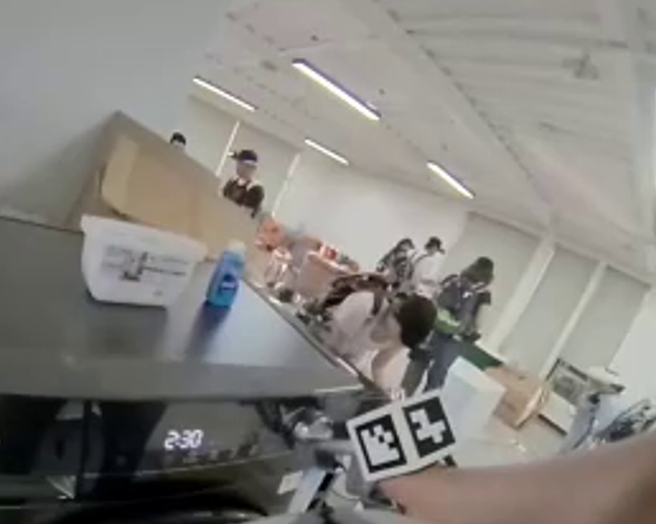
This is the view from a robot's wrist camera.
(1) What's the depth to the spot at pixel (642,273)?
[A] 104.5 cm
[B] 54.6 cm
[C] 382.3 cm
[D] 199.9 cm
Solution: C
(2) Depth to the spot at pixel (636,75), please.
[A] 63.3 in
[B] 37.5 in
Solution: A
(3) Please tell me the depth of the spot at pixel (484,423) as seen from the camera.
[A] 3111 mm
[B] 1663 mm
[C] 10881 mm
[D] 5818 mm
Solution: A
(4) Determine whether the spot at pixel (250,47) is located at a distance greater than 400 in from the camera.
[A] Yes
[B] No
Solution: B
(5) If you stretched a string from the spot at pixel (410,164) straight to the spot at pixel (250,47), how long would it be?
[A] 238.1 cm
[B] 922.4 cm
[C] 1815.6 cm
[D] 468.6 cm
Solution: A
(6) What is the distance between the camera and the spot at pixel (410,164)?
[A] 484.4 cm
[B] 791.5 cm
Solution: A
